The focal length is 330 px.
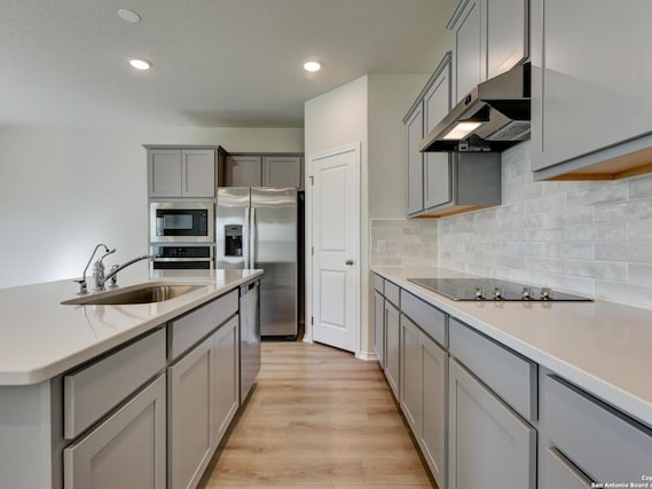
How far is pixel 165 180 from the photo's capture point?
412 cm

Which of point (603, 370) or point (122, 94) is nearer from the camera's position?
point (603, 370)

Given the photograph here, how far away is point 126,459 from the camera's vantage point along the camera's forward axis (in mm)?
854

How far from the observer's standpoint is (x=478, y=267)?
2222 millimetres

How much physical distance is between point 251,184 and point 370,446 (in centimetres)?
352

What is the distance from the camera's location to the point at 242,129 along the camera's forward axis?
4785 millimetres

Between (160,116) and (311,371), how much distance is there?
3.82 metres

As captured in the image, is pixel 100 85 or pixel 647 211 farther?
pixel 100 85

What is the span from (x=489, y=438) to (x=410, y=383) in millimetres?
864

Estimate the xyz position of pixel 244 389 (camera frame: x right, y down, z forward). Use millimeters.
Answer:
(-513, 915, 2056)

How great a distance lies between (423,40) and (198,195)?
117 inches

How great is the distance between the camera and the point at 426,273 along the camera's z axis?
2458 mm

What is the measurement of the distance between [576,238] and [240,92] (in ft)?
11.4

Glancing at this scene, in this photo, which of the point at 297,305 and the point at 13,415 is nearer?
the point at 13,415

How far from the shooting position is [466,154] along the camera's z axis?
1.97 meters

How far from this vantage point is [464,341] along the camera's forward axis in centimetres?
107

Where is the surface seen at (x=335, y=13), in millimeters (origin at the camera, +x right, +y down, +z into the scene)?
(65, -1668, 2360)

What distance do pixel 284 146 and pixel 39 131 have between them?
3.56 meters

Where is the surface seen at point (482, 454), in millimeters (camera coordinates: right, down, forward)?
(455, 608, 954)

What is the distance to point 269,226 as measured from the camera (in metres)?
3.89

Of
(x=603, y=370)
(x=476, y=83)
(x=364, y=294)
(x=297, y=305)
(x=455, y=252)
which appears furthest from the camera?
(x=297, y=305)

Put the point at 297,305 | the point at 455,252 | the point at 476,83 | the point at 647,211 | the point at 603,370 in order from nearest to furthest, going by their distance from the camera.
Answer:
the point at 603,370 < the point at 647,211 < the point at 476,83 < the point at 455,252 < the point at 297,305

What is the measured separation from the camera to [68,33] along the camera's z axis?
8.44 ft
